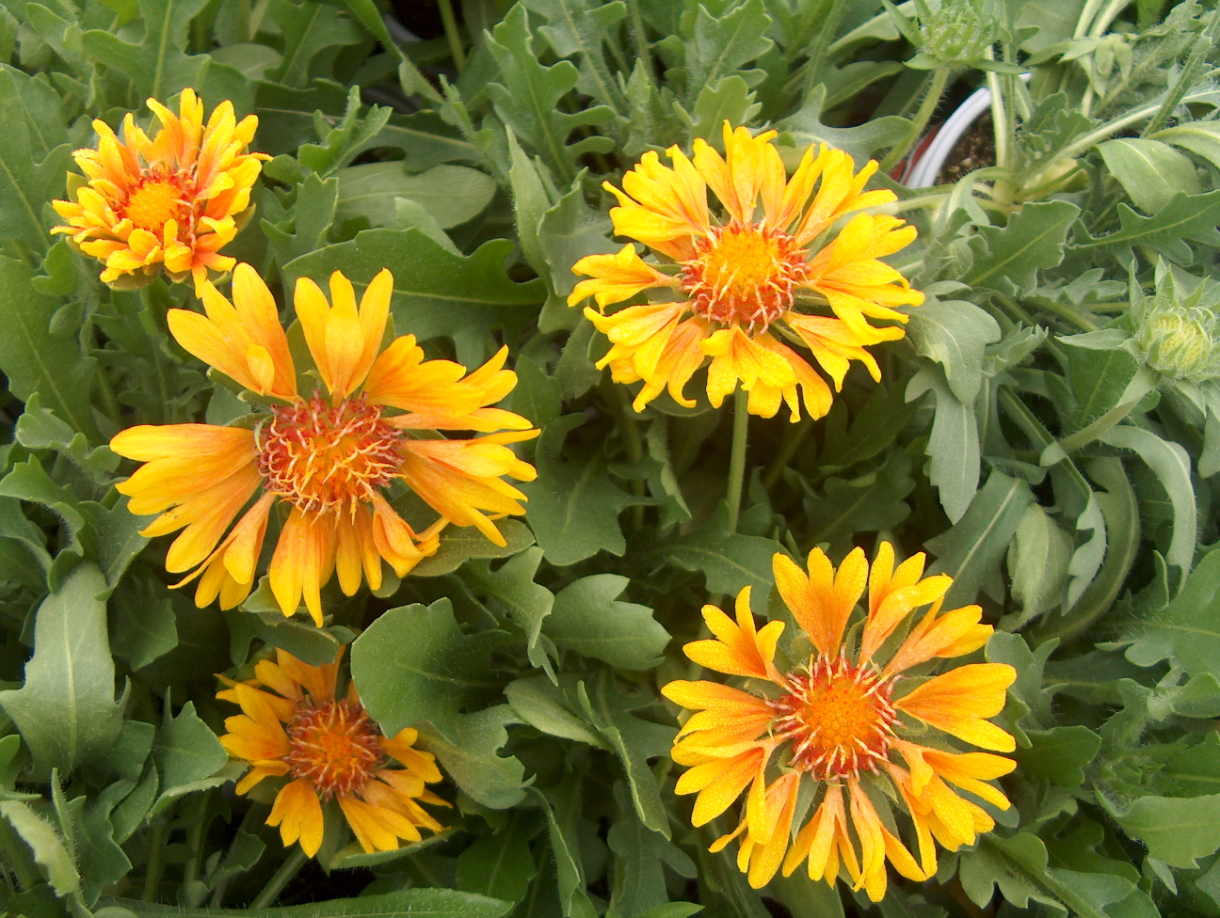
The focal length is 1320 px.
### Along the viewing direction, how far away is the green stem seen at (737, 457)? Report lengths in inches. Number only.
10.9

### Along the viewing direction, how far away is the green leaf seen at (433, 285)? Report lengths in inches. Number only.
11.1

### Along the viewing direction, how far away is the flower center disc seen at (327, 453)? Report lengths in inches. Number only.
9.8

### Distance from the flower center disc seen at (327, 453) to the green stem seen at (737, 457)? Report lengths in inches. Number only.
3.3

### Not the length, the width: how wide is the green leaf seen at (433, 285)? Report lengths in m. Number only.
0.020

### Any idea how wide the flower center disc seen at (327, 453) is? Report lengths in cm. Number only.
2.7

